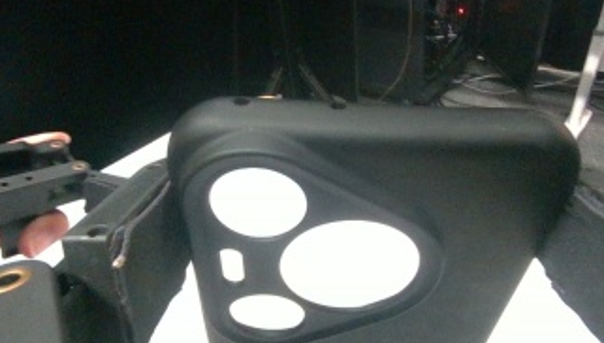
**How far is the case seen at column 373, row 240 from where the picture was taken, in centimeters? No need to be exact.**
Depth: 8cm.

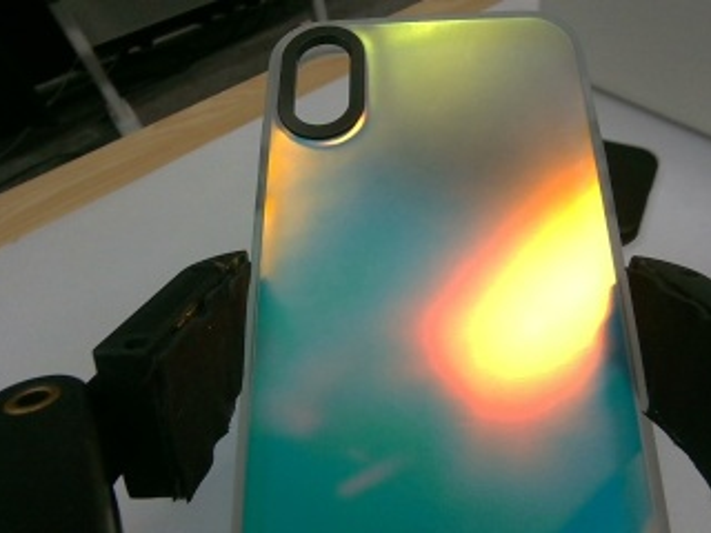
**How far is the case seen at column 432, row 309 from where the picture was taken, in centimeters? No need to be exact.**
Depth: 8cm.

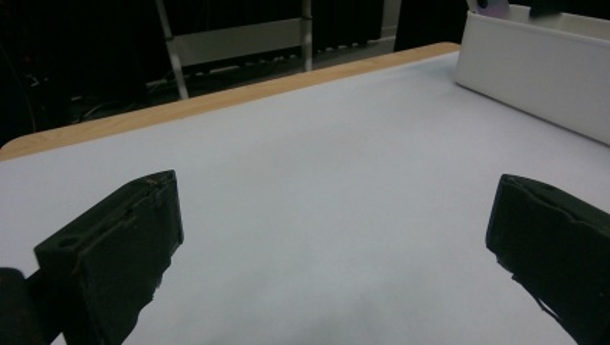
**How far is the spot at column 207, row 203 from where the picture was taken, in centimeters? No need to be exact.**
Depth: 26cm.

